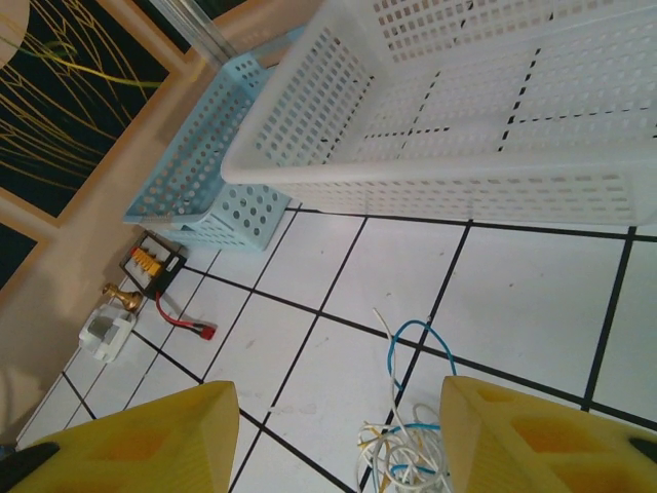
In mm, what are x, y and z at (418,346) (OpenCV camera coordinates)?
(61, 65, 275)

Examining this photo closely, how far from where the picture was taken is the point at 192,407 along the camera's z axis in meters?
0.077

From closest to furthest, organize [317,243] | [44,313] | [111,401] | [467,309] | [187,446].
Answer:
1. [187,446]
2. [467,309]
3. [317,243]
4. [111,401]
5. [44,313]

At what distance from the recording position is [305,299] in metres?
0.364

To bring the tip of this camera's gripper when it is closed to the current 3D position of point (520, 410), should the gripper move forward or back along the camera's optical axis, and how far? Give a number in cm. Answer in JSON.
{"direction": "back", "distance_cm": 2.1}

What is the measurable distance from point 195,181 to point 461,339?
1.473 feet

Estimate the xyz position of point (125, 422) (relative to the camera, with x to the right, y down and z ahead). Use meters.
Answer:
(-0.036, 0.031, 0.071)

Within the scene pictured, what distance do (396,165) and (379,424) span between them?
0.535 ft

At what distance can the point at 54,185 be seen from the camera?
60.7 centimetres

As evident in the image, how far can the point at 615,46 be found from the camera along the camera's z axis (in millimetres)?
304

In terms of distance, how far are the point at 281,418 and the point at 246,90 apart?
19.84 inches

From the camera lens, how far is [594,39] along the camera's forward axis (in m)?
0.318

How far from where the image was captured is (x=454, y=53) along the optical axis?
1.343ft

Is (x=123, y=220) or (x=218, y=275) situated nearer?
(x=218, y=275)

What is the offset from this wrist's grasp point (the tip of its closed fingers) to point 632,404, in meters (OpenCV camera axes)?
(0.145, 0.039, 0.100)

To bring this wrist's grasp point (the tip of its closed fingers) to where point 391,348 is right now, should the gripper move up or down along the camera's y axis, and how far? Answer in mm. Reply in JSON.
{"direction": "down", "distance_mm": 34}

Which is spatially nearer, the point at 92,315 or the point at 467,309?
the point at 467,309

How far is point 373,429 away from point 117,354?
15.17 inches

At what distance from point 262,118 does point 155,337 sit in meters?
0.285

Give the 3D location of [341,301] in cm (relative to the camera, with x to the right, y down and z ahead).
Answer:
(1.1, 4.2, 33.7)

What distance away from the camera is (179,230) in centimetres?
46.8

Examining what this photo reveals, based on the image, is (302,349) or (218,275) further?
(218,275)

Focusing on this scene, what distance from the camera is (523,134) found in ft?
1.029

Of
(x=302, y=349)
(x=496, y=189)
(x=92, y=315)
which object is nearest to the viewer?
(x=496, y=189)

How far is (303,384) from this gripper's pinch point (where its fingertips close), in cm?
23.3

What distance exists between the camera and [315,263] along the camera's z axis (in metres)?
0.381

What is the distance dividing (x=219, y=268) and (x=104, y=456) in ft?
1.379
